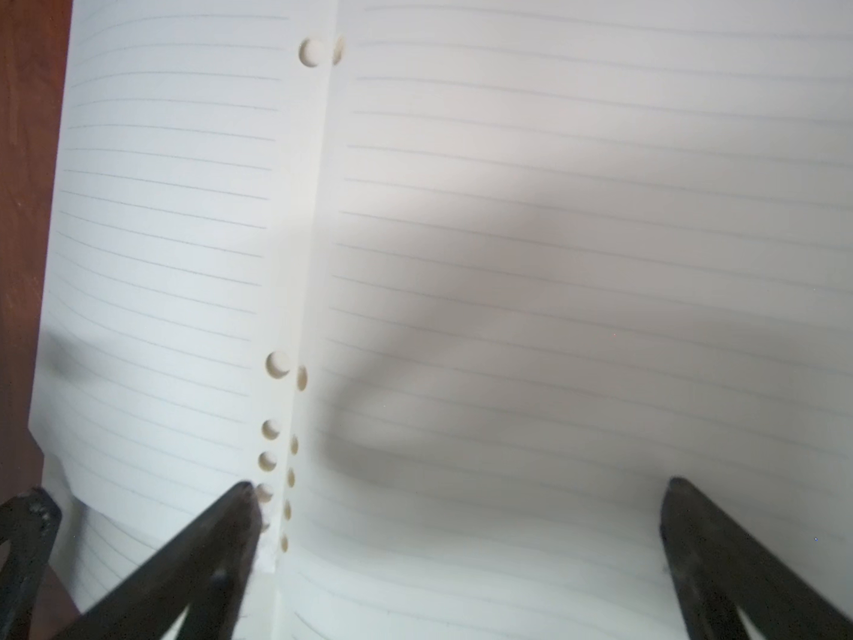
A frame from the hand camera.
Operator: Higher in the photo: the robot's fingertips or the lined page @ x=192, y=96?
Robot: In the photo, the lined page @ x=192, y=96 appears higher than the robot's fingertips.
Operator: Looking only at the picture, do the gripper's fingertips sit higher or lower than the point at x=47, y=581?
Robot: In the picture, the gripper's fingertips appear higher than the point at x=47, y=581.
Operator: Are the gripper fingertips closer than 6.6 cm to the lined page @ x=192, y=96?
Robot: no
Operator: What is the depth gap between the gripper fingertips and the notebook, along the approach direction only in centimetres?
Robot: Close to 3.6 cm.
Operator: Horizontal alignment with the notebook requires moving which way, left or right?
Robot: The notebook? right.
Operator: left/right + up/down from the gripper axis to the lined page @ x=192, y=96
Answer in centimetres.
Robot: Move 8.7 cm left and 7.8 cm up.
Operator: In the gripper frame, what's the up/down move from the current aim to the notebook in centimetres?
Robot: 5.4 cm up.
